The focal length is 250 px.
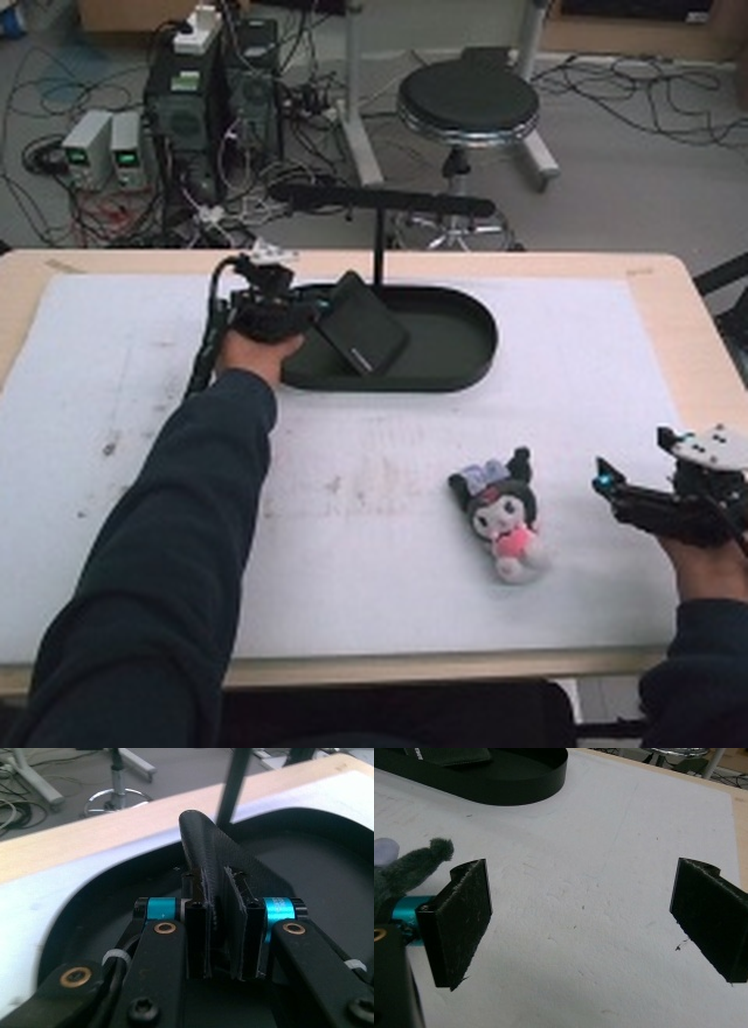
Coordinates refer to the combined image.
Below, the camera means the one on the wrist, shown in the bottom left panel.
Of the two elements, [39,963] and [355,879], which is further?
[355,879]

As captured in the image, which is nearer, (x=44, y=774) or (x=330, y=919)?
(x=330, y=919)

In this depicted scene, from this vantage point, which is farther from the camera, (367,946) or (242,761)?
(367,946)

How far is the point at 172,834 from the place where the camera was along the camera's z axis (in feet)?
0.83

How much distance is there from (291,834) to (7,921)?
249 mm

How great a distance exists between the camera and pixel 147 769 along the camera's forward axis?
1.38 meters

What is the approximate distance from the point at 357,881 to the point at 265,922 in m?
0.19

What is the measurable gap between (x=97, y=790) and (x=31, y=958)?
1.38 meters

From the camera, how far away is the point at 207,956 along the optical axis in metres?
0.09

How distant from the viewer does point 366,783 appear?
14.99 inches

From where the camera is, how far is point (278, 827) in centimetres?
24.2

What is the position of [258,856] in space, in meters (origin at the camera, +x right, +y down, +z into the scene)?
(0.065, -0.028, 0.229)

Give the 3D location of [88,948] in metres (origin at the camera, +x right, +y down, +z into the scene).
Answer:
(-0.061, 0.037, 0.157)

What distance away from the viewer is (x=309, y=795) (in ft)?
1.17

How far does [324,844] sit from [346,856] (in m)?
0.02

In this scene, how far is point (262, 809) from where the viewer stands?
31.8 centimetres

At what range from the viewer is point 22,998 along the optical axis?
0.14m
